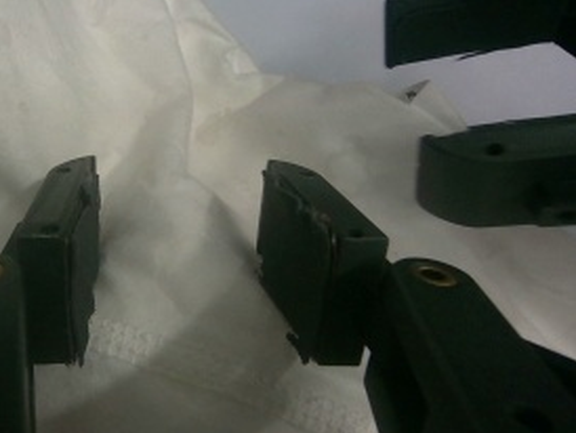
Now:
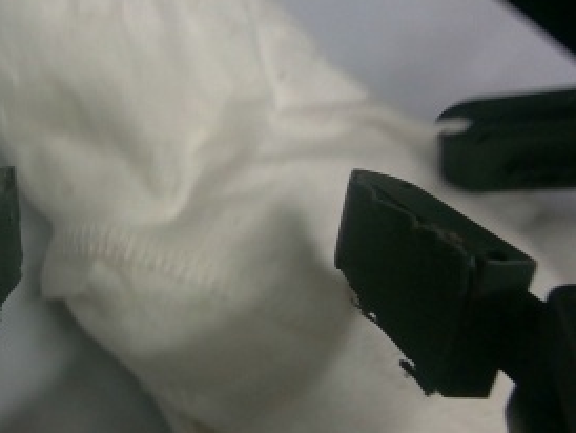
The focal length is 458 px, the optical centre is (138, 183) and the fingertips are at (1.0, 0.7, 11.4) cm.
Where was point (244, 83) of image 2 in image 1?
[165, 91]
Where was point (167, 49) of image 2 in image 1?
[65, 72]
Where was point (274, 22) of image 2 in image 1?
[194, 18]
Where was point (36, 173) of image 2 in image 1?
out of view
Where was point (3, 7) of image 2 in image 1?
out of view
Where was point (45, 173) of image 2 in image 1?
out of view
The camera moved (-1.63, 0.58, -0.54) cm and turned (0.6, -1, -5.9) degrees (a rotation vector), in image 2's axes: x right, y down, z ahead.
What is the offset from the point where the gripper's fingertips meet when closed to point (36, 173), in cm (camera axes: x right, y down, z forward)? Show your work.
Same point in image 1: out of view, so can't triangulate
Depth: about 10.2 cm
Right of the camera = (x - centre x) * depth / focal length = (36 - 138) * 10.2 / 458 = -2.3 cm
Down from the camera = (y - centre y) * depth / focal length = (173 - 183) * 10.2 / 458 = -0.2 cm
Offset = (right, down, depth) - fingertips = (-2.3, -0.2, 10.2) - (1.0, 0.7, 11.4) = (-3.3, -0.9, -1.2) cm
Would closing now pinch that exact spot? maybe
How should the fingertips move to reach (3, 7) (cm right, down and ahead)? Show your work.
Same point in image 1: out of view, so can't triangulate
Depth: about 9.4 cm
Right of the camera = (x - centre x) * depth / focal length = (3 - 138) * 9.4 / 458 = -2.8 cm
Down from the camera = (y - centre y) * depth / focal length = (7 - 183) * 9.4 / 458 = -3.6 cm
Offset = (right, down, depth) - fingertips = (-2.8, -3.6, 9.4) - (1.0, 0.7, 11.4) = (-3.8, -4.3, -2.0) cm
Would closing now pinch that exact spot? no
